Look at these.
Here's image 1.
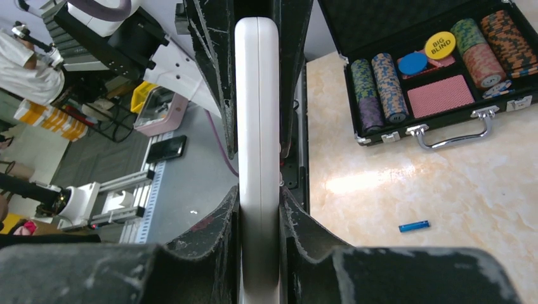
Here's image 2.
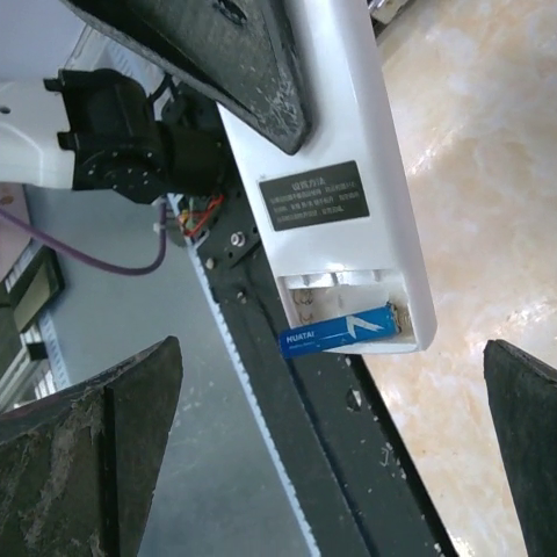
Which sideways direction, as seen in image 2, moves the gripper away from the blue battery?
left
